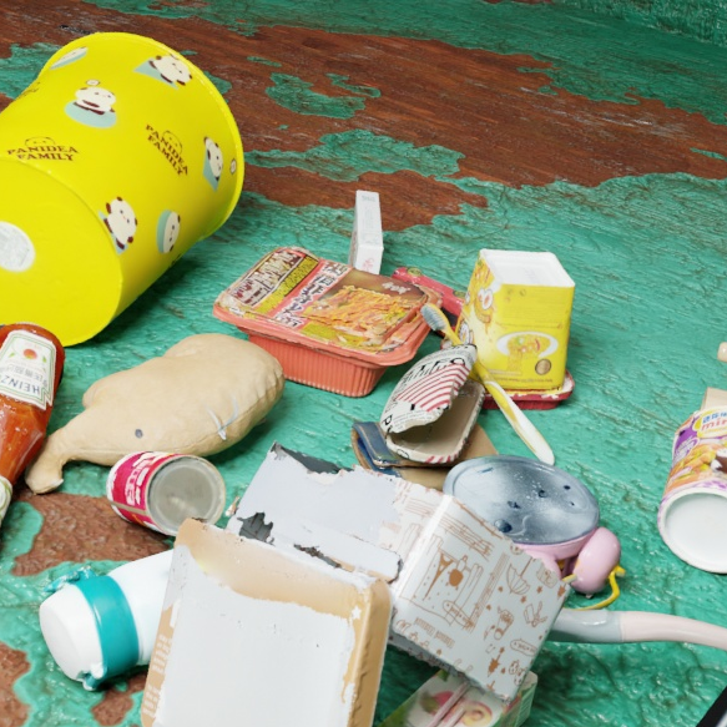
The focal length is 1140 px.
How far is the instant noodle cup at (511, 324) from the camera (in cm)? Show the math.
Opposite edges: (519, 251), (519, 401)
Actual span ≈ 14.1 cm
Apparent span = 401 - 251 = 150 px
Depth = focal length * actual span / apparent span = 1140 * 14.1 / 150 = 107.2 cm
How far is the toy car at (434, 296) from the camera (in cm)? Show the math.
Opposite edges: (394, 270), (458, 325)
Actual span ≈ 8.7 cm
Apparent span = sqrt((458 - 394)^2 + (325 - 270)^2) = 84 px
Depth = focal length * actual span / apparent span = 1140 * 8.7 / 84 = 118.1 cm
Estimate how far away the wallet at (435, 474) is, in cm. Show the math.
Opposite edges: (358, 464), (498, 453)
Actual span ≈ 11.7 cm
Apparent span = sqrt((498 - 358)^2 + (464 - 453)^2) = 140 px
Depth = focal length * actual span / apparent span = 1140 * 11.7 / 140 = 95.3 cm
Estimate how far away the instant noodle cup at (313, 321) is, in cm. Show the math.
Opposite edges: (218, 294), (415, 355)
Actual span ≈ 19.1 cm
Apparent span = sqrt((415 - 218)^2 + (355 - 294)^2) = 206 px
Depth = focal length * actual span / apparent span = 1140 * 19.1 / 206 = 105.7 cm
